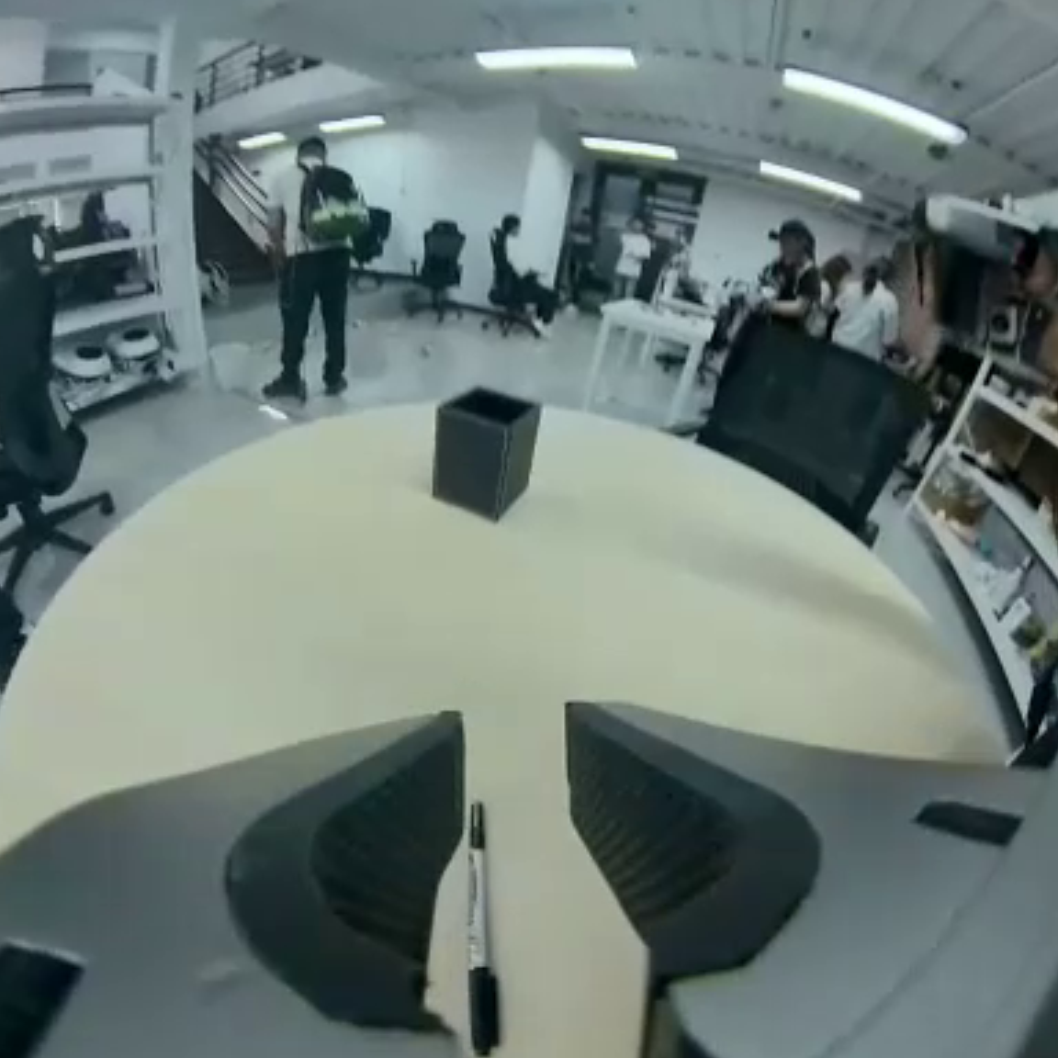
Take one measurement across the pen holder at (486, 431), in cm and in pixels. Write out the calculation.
Real size ≈ 13.9 cm
Edge pixels: (470, 509), (494, 393)
Apparent size = √((494 − 470)² + (509 − 393)²) = 118 px
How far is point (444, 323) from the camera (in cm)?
452.0
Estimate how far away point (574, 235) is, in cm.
502.7
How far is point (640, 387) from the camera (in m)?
3.45
